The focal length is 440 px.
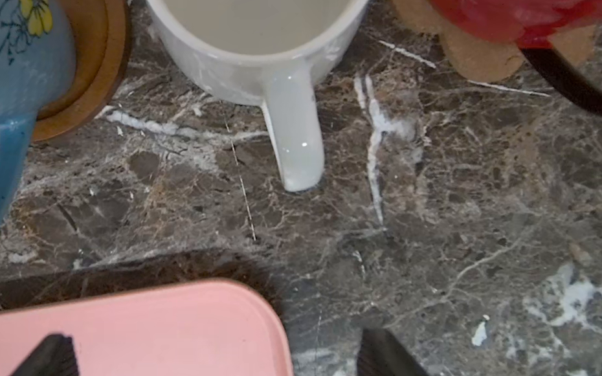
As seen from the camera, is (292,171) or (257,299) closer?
(292,171)

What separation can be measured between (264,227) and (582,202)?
0.509 ft

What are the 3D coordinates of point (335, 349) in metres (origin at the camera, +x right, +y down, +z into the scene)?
(0.014, 0.073, 0.242)

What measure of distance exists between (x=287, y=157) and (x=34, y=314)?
15.7 centimetres

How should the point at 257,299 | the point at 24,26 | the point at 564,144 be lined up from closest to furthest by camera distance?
the point at 24,26 < the point at 257,299 < the point at 564,144

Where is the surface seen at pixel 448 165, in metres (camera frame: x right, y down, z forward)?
(0.071, -0.013, 0.238)

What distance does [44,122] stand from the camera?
20.3cm

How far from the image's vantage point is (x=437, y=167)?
0.780ft

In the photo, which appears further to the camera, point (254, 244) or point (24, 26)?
point (254, 244)

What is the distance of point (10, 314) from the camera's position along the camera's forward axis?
0.21 m

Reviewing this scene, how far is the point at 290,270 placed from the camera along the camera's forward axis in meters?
0.23

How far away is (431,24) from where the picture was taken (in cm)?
22.4

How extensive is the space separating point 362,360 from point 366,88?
15.2 cm

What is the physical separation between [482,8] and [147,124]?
163mm

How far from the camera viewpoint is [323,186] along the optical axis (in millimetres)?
233

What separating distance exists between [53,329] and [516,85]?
0.26 m

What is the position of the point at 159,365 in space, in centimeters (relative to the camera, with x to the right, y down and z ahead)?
(-7.4, 8.3, 23.0)

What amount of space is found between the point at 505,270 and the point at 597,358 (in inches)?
2.20

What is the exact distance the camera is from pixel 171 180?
0.735 feet

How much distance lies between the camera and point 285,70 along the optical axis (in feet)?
0.45

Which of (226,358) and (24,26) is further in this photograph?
(226,358)

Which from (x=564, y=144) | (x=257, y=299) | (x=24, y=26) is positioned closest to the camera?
(x=24, y=26)

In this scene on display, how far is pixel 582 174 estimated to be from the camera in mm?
245
